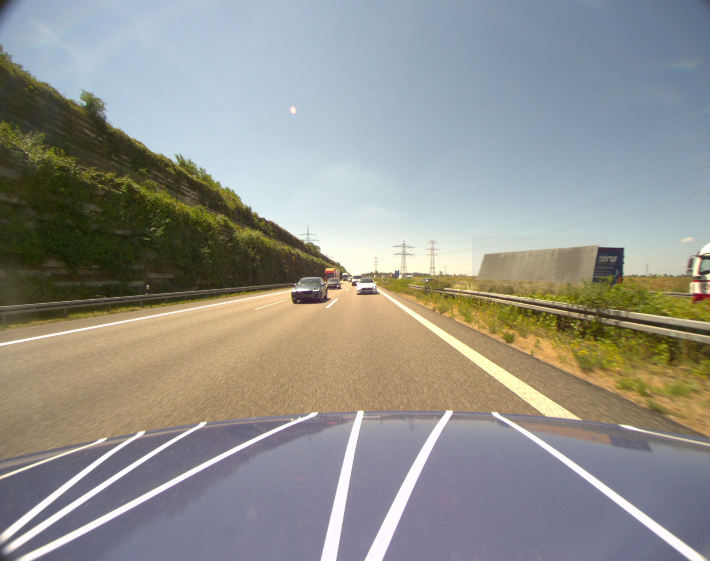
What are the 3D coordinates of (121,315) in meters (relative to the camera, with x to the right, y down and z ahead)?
(-12.09, 1.80, 13.85)

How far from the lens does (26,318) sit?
466 inches

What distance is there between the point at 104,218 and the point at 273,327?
17.4 metres

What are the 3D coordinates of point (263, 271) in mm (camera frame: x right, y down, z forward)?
(-15006, -1514, 43257)

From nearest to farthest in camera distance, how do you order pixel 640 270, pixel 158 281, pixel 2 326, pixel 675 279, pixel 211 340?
pixel 211 340 < pixel 2 326 < pixel 640 270 < pixel 158 281 < pixel 675 279

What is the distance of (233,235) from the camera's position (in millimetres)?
35157

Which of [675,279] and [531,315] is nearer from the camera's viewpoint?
[531,315]

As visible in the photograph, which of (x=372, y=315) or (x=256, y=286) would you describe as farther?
(x=256, y=286)

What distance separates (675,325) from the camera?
404 cm

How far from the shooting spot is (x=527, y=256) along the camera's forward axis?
86.5ft

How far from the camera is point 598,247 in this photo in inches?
723

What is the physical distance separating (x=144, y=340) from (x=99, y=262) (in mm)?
13635

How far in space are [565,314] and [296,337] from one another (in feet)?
22.4

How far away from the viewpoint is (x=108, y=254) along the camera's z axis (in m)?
16.9

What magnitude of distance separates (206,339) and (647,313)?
1026cm

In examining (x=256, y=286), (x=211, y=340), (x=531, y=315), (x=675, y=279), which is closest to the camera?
(x=211, y=340)

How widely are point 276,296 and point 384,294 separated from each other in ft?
32.3

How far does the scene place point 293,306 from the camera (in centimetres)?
1564

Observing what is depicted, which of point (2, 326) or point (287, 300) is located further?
point (287, 300)

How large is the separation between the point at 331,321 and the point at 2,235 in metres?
15.8

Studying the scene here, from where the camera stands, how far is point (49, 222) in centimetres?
1449

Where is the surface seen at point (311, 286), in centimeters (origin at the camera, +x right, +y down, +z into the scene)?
(-285, 40, 1718)

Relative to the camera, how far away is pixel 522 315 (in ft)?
27.8
